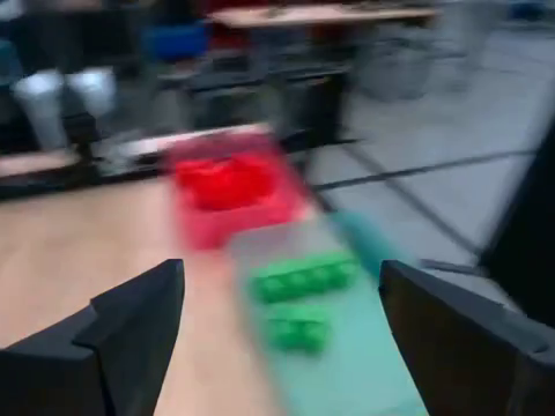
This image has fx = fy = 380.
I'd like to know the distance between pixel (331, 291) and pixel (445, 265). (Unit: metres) 1.40 meters.
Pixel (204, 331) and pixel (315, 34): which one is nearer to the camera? Pixel (204, 331).
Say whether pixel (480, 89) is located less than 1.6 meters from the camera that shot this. No.
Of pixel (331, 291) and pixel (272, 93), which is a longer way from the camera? Pixel (272, 93).
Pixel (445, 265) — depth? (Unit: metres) 1.69 meters.
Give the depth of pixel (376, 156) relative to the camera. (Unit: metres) 2.53 meters.
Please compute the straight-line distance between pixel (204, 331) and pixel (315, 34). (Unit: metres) 3.45 meters.
